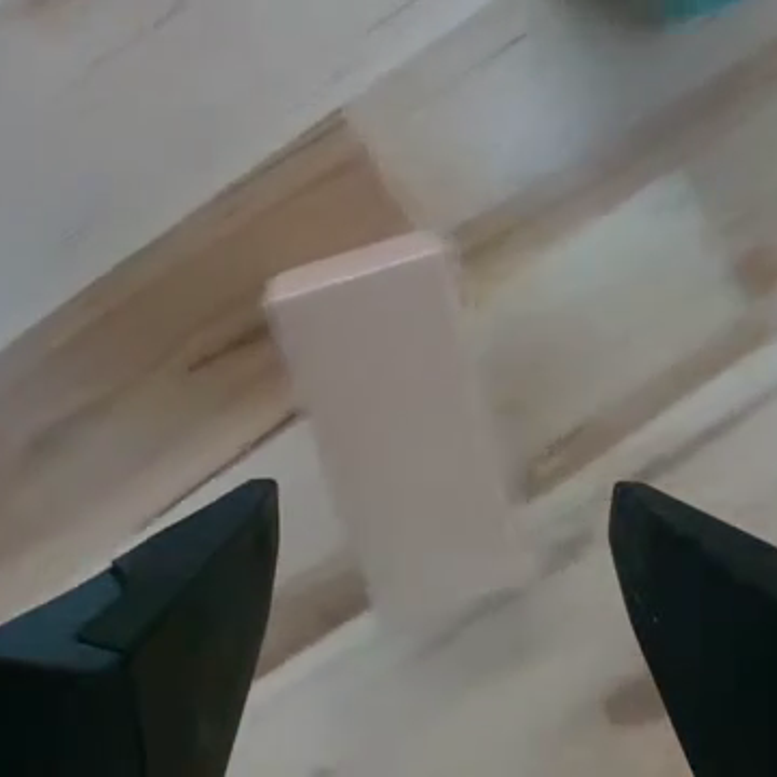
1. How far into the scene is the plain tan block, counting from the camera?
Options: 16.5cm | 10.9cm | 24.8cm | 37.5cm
10.9cm
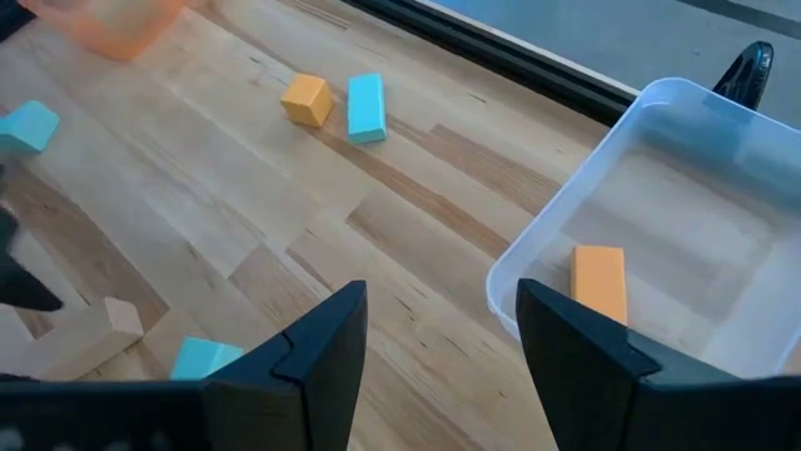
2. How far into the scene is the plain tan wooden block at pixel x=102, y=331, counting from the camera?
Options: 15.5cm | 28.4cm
28.4cm
